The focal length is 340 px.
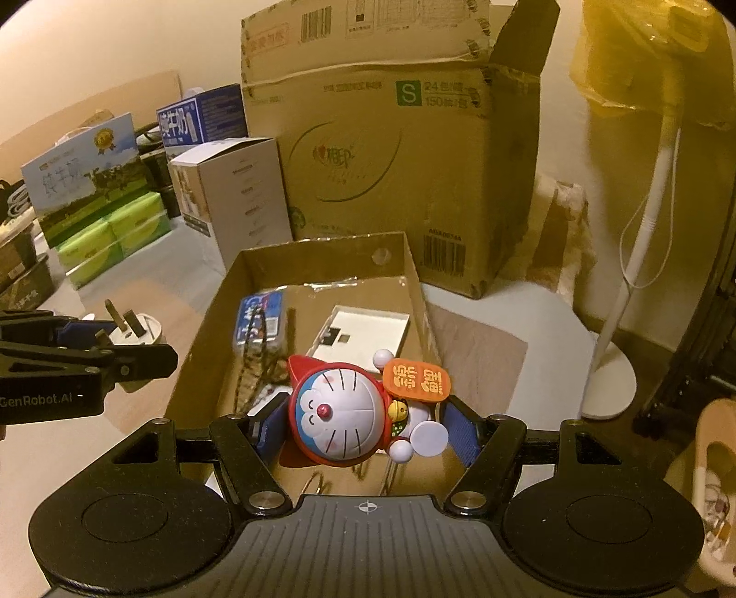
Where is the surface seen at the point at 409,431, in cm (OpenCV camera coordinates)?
(1.7, 4.3, 12.7)

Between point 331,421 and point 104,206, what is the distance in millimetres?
753

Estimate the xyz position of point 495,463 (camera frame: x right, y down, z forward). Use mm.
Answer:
(29, 33, 69)

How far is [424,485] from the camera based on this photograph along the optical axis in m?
0.237

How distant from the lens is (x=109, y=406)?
30.6 centimetres

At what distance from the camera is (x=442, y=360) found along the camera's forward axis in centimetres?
33.5

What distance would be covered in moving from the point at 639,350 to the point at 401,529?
1.179 meters

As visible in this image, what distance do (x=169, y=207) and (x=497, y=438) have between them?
32.94 inches

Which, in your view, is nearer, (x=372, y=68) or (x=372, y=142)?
(x=372, y=68)

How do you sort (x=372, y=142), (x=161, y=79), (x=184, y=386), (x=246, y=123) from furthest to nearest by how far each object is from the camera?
(x=161, y=79), (x=246, y=123), (x=372, y=142), (x=184, y=386)

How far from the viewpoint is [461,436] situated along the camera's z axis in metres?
0.111

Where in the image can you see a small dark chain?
(258, 350)

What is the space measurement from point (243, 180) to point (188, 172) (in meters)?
0.080

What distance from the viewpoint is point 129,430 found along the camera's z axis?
283 millimetres

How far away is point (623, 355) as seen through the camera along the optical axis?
82.9 cm

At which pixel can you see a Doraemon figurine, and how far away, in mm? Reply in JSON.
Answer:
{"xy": [341, 414], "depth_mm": 113}

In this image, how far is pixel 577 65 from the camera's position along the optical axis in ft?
1.533

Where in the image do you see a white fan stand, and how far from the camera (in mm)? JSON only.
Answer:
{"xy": [617, 350], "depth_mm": 848}

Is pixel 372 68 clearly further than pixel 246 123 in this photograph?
No

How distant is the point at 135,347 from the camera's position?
0.457 feet
